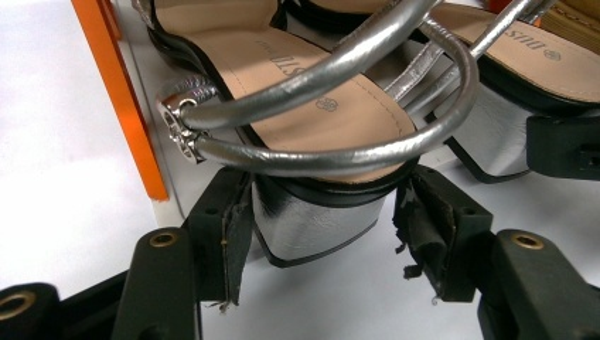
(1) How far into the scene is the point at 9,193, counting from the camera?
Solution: approx. 12.9 cm
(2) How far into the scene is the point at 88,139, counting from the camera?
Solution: approx. 14.8 cm
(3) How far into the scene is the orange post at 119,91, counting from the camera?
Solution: approx. 10.6 cm
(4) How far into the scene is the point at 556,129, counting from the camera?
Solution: approx. 11.5 cm
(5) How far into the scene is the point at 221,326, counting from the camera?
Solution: approx. 11.4 cm
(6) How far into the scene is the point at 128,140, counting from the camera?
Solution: approx. 11.2 cm
